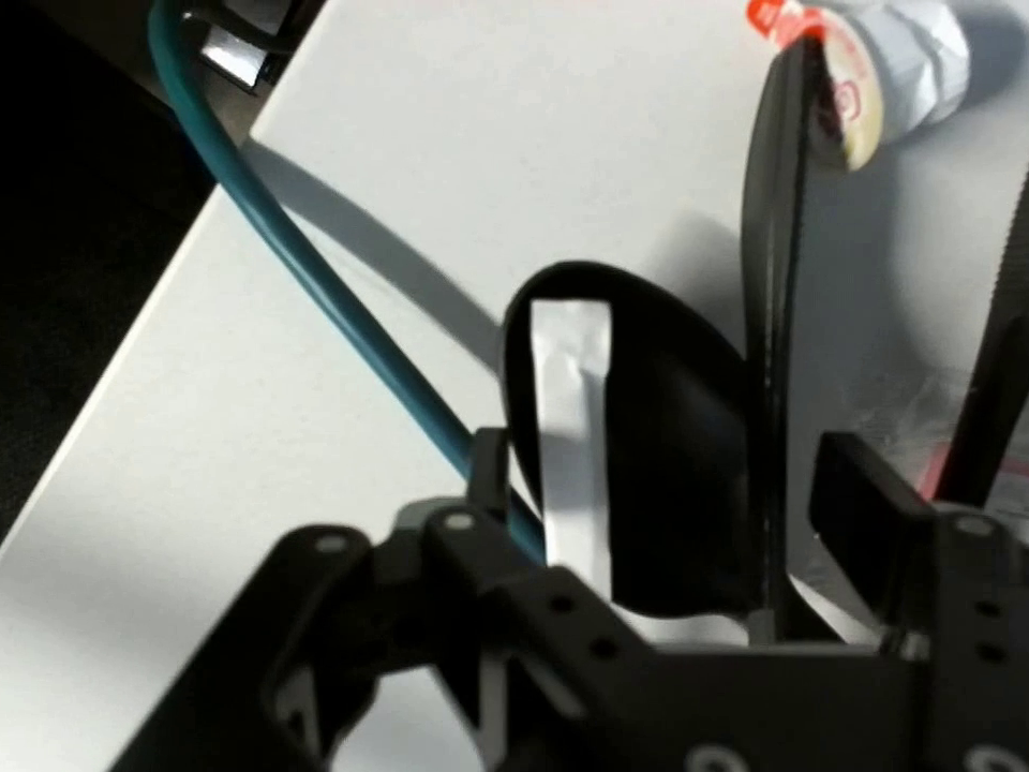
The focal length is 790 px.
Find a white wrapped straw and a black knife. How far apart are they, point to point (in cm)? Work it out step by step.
White wrapped straw: at (573, 430), depth ≈ 15.3 cm
Black knife: at (769, 323), depth ≈ 17.0 cm
Gap in the image plane ≈ 4.9 cm
Depth gap = 17.0 − 15.3 = 1.7 cm
Straight-line distance = √(gap in the image plane² + depth gap²) = √(4.9² + 1.7²) = 5.2 cm
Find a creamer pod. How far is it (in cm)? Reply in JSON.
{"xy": [880, 80], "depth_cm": 15.9}
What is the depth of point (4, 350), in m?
1.092
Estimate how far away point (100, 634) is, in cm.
22.5
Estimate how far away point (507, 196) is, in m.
0.192
